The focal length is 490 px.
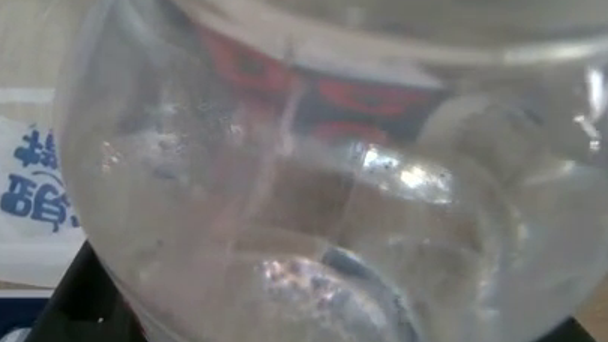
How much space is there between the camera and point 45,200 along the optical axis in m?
0.24

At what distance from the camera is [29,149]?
0.24 m

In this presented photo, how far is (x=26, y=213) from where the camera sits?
22.6cm

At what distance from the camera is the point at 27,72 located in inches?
10.43

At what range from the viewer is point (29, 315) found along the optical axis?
16.6 cm

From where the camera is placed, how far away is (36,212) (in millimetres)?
230
